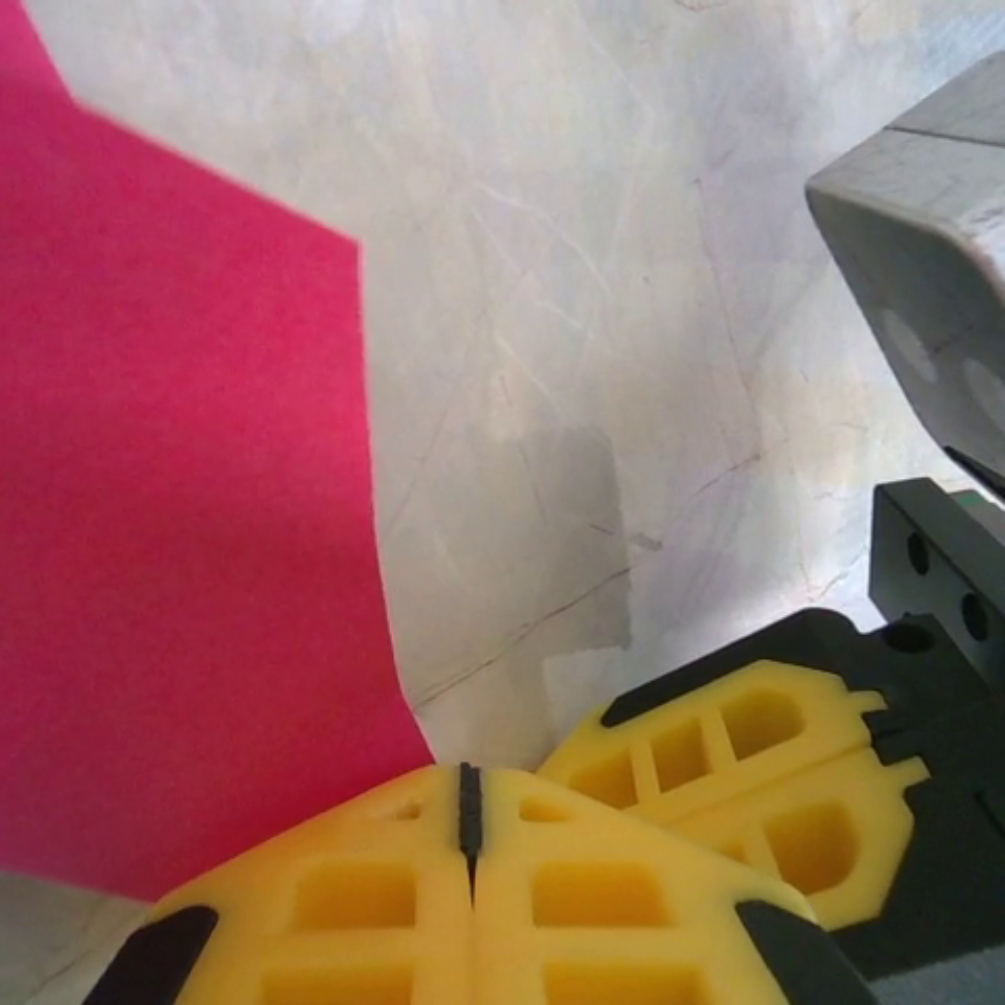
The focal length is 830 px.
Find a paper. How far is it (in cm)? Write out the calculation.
Position in the image: (103, 660)
Opposite edges: (118, 130), (118, 890)
Size in pixels = 890 - 130 = 760 px
True size ≈ 6.8 cm
Distance from the camera = focal length × true size / size in pixels = 830 × 6.8 / 760 = 7.4 cm
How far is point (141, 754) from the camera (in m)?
0.077
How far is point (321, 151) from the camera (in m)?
0.079
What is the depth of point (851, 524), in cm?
21.2
